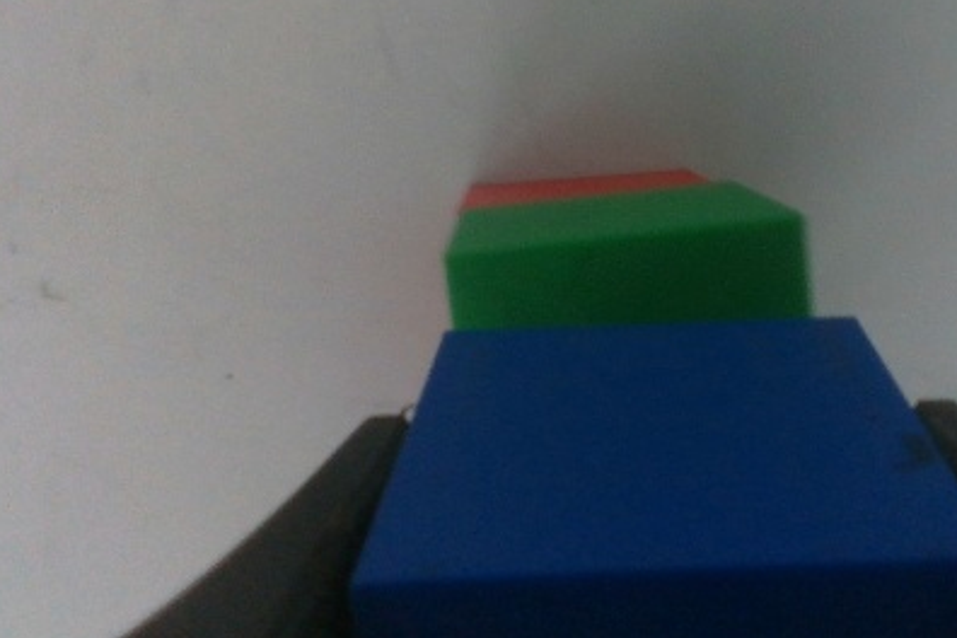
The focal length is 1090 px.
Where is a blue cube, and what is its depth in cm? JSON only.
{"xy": [675, 486], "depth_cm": 9.5}
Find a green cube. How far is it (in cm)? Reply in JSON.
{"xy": [687, 252], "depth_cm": 14.9}
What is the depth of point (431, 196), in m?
0.24
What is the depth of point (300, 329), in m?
0.24
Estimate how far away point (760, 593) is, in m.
0.09
